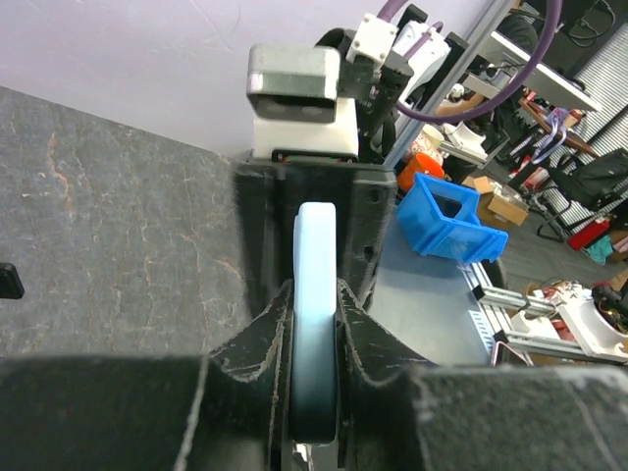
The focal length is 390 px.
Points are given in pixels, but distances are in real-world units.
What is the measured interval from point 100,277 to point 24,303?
8.3 centimetres

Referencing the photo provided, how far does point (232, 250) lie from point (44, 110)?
1.295 feet

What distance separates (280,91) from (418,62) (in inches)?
12.59

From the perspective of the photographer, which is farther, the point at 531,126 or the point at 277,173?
the point at 531,126

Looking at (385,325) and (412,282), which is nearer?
(385,325)

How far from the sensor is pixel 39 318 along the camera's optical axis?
422 millimetres

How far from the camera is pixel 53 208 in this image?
520mm

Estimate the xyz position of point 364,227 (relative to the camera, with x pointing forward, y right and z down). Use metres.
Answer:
(0.207, 0.024, -0.005)

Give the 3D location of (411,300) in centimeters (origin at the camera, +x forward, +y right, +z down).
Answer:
(73.8, 17.6, 12.3)

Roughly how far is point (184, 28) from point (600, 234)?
4.052m

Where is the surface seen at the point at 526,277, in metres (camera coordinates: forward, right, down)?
(2.809, 1.519, 0.297)

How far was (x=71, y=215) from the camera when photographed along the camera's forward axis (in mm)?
526

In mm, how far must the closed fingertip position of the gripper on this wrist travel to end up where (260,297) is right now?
73

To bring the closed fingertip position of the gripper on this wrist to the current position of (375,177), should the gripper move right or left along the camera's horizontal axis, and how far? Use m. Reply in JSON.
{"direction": "right", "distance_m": 0.031}

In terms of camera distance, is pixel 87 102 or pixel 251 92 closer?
pixel 251 92

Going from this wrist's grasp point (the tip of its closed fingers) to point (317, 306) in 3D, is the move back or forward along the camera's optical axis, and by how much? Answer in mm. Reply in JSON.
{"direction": "back", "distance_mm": 43}

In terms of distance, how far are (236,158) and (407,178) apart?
0.415 m

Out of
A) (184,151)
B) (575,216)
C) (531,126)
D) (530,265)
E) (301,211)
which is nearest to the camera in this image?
(301,211)

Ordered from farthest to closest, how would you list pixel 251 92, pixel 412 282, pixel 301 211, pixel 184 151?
1. pixel 412 282
2. pixel 184 151
3. pixel 251 92
4. pixel 301 211

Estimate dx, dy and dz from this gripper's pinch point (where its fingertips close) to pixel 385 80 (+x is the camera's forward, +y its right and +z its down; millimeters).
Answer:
(100, 44, -120)

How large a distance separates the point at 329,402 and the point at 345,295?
34 mm

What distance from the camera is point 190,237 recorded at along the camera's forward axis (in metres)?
0.597

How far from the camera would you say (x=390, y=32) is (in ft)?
0.749

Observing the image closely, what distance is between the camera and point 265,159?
0.219 metres

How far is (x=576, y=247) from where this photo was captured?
143.39 inches

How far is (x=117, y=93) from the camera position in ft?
2.299

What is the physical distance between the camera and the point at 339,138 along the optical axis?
0.700 feet
